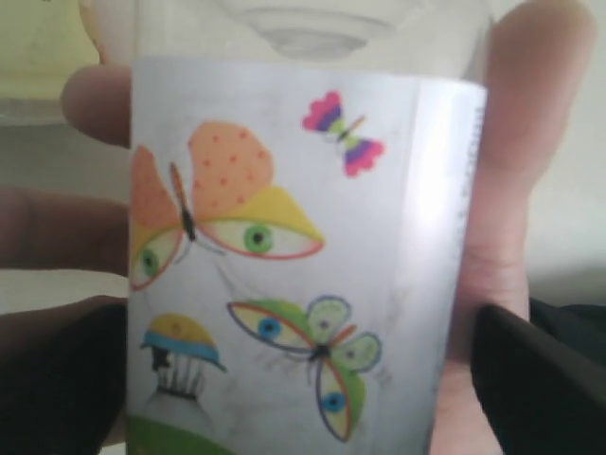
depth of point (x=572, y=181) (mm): 253
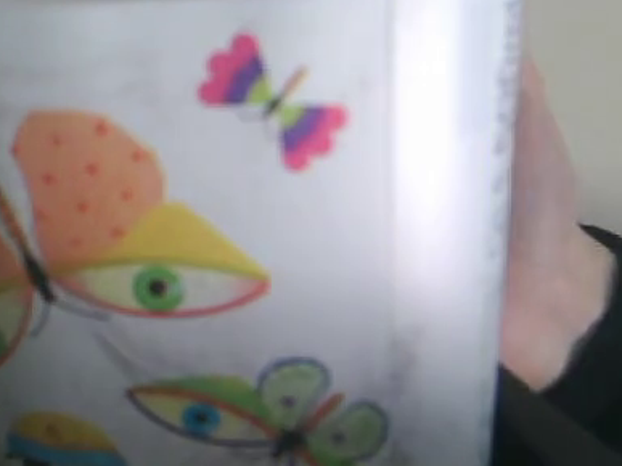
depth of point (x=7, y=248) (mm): 67
